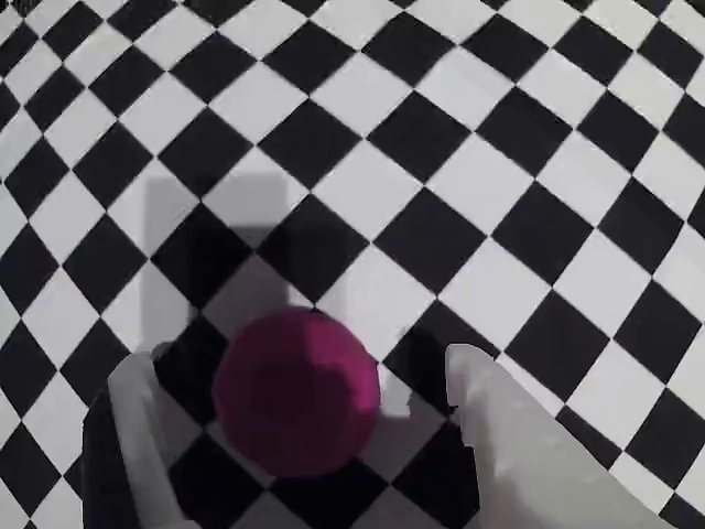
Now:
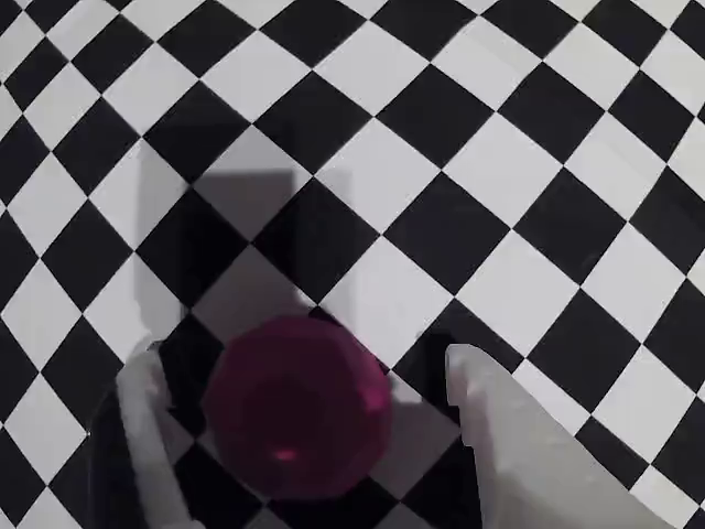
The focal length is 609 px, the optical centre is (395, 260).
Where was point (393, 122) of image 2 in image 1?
[381, 143]
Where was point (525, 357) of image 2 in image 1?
[502, 351]
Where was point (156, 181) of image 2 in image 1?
[167, 196]
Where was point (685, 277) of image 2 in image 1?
[651, 277]
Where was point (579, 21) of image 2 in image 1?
[550, 47]
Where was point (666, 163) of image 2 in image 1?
[632, 174]
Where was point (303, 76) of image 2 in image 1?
[300, 103]
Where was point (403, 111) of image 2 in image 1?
[390, 133]
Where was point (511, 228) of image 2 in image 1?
[488, 236]
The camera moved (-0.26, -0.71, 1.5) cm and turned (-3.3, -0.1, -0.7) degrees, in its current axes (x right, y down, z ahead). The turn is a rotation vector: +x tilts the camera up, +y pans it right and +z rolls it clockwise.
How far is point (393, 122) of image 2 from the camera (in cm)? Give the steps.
Match in image 1: (381, 143)
Lens distortion: small
With the camera's turn undone = (381, 143) rotated by (3.3, 0.1, 0.7) degrees = (384, 106)
Shift in y = 106 − 122 = -16 px
Pixels from centre = 106 − 260 = -154 px
Depth = (focal length × move down − pixels from centre × move ahead) ÷ shift = (609 × (-0.71) − (-154) × 1.5) ÷ (-16) = (-432.39 − (-231)) ÷ (-16) = -201.39 ÷ (-16) = 12.6 cm
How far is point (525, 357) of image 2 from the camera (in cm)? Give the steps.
Match in image 1: (502, 351)
Lens distortion: small
With the camera's turn undone = (502, 351) rotated by (3.3, 0.1, 0.7) degrees = (501, 317)
Shift in y = 317 − 357 = -40 px
Pixels from centre = 317 − 260 = 57 px
Depth = (focal length × move down − pixels from centre × move ahead) ÷ shift = (609 × (-0.71) − 57 × 1.5) ÷ (-40) = (-432.39 − 85.5) ÷ (-40) = -517.89 ÷ (-40) = 12.9 cm
